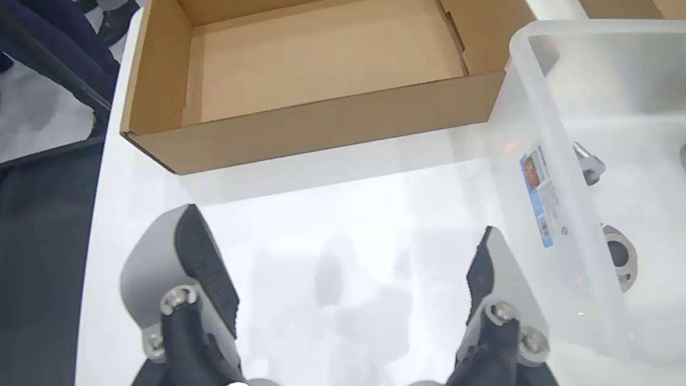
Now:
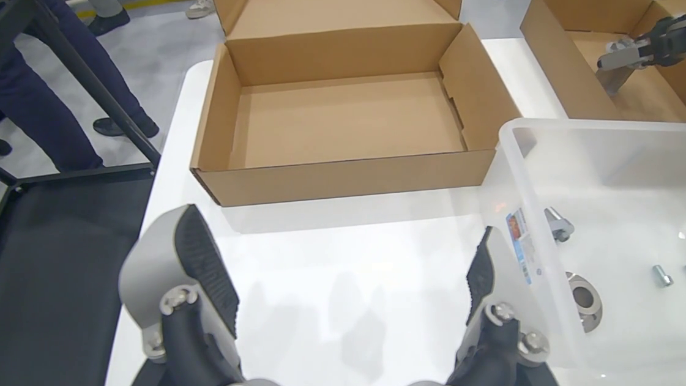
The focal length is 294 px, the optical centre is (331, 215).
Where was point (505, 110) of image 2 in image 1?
[516, 16]
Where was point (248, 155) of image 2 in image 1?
[203, 109]
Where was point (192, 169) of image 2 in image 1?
[123, 133]
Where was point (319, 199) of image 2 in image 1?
[291, 155]
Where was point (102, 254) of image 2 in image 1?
[81, 236]
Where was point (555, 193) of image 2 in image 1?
[582, 123]
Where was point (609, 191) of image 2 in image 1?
[646, 118]
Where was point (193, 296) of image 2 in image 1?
on the gripper
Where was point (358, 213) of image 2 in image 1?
[338, 168]
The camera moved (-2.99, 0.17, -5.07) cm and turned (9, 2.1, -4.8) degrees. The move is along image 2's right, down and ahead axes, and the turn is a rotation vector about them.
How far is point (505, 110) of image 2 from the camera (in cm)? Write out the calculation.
In image 1: (516, 16)
Lens distortion: too large to triangulate
Estimated depth ≈ 29.2 cm
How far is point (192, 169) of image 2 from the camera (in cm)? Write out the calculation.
In image 1: (123, 133)
Lens distortion: too large to triangulate
Estimated depth ≈ 25.8 cm
